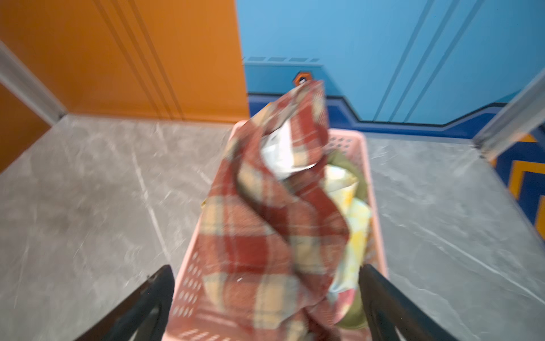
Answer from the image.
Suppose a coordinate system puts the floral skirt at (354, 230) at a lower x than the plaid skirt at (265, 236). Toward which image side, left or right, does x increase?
left
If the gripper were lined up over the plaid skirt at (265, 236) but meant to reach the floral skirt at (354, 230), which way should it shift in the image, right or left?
right
